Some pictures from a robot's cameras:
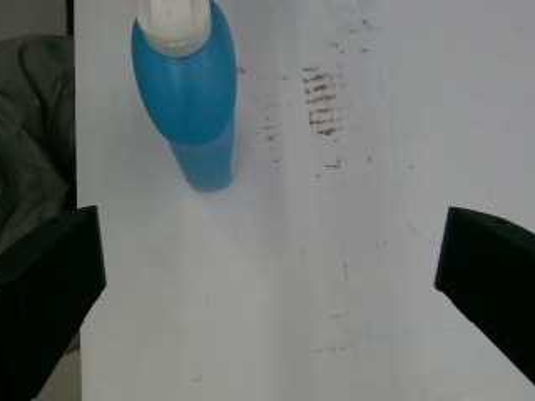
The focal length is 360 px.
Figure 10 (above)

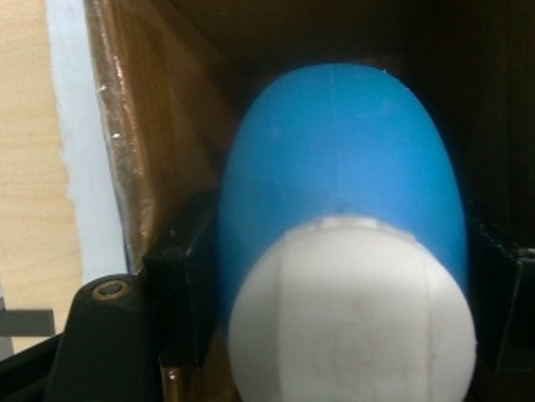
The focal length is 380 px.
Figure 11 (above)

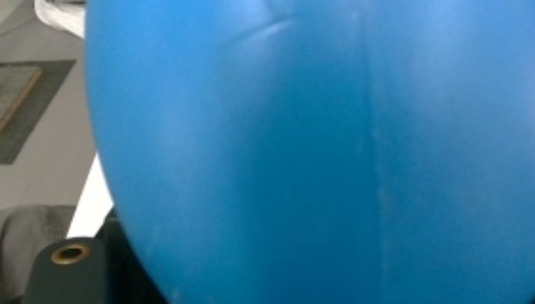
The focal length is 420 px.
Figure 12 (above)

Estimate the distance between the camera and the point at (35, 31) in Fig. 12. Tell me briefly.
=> Roughly 183.9 cm.
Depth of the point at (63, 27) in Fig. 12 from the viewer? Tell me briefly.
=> Close to 182.3 cm.
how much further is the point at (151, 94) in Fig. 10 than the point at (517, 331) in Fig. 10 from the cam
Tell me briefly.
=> 9.9 cm farther.
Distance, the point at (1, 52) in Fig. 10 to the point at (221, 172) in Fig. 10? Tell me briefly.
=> The distance is about 36.4 cm.
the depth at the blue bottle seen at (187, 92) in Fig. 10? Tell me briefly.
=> Depth: 17.9 cm.
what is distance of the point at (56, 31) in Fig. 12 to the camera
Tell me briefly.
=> 183.0 cm from the camera.
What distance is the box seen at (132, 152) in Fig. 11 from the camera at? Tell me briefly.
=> Maybe 8.7 cm.
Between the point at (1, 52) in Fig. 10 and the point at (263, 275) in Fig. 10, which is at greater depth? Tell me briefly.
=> The point at (1, 52) in Fig. 10, by depth.
